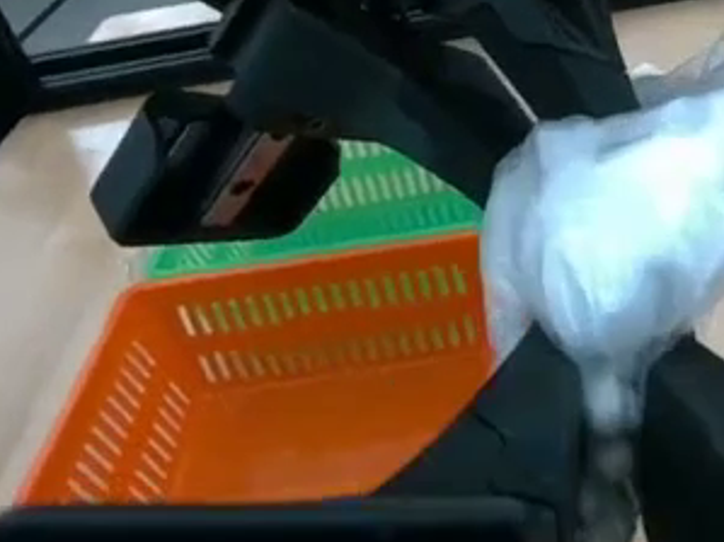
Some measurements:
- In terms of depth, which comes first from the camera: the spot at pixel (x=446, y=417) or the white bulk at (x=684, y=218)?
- The white bulk at (x=684, y=218), I think.
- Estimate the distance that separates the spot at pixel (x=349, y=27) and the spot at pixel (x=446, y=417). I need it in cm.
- Close to 19.6 cm.
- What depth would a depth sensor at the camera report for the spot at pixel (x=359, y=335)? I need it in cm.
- The camera is 32.8 cm from the spot at pixel (x=359, y=335).
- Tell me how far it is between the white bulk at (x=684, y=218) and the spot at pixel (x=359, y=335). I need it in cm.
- My estimate is 23.6 cm.
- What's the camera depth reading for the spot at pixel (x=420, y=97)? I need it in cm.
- Approximately 13.8 cm.
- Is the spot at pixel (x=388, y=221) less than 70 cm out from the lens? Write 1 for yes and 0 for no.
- 1
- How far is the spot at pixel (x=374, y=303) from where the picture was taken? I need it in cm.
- About 31.8 cm from the camera.
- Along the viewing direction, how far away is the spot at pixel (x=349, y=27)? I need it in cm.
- About 14.1 cm.
